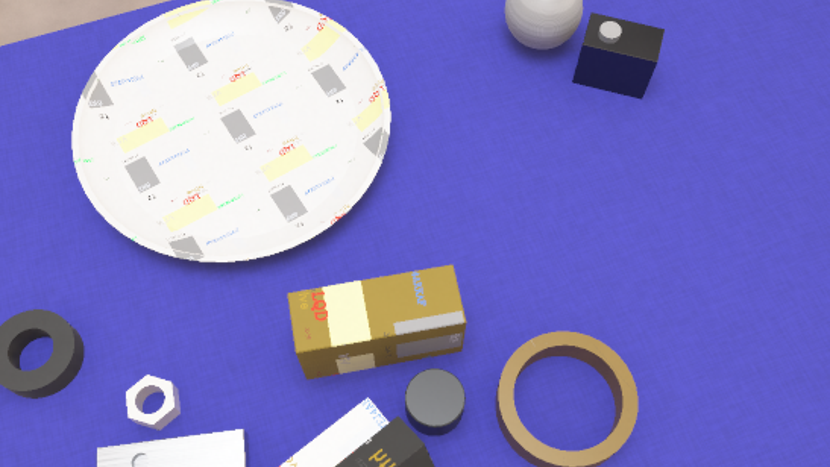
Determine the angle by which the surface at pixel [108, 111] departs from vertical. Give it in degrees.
60
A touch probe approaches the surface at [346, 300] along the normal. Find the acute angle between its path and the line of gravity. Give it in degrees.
0
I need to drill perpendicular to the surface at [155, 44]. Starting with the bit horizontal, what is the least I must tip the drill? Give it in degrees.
58
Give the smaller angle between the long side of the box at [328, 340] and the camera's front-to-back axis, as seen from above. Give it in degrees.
79
